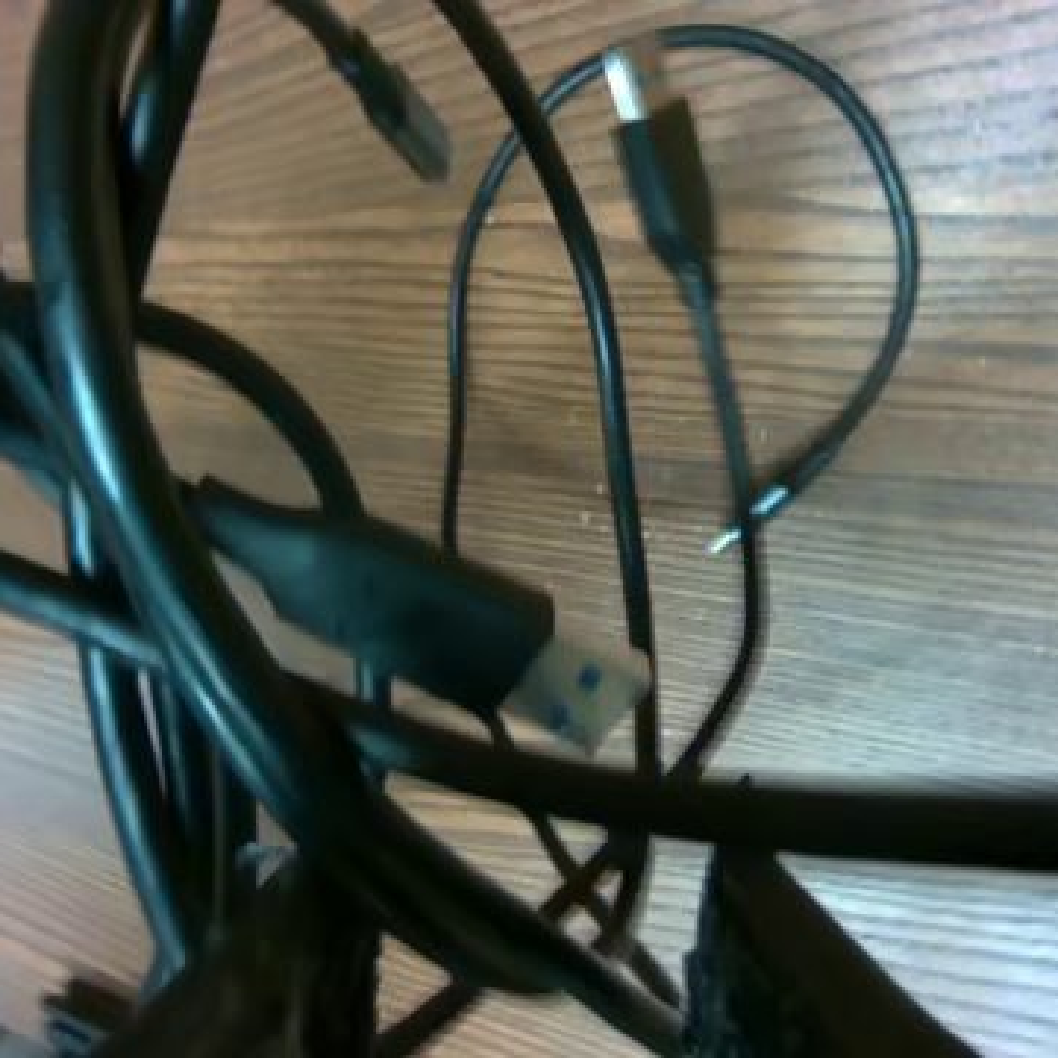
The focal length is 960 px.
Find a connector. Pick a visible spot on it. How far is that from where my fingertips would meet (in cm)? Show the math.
Where the fingertips would meet: pixel (550, 875), depth ≈ 9.5 cm
Connector: pixel (656, 136), depth ≈ 25.3 cm
Forward = object depth - fingertip depth = 25.3 - 9.5 = 15.8 cm
Right of the fingertips ≈ 2.8 cm
Down from the fingertips ≈ -13.8 cm
Straight-line distance = sqrt(forward^2 + right^2 + down^2) = sqrt(15.8^2 + 2.8^2 + (-13.8)^2) = 21.2 cm
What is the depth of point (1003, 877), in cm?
26.5
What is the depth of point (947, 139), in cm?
23.0
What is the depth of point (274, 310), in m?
0.334
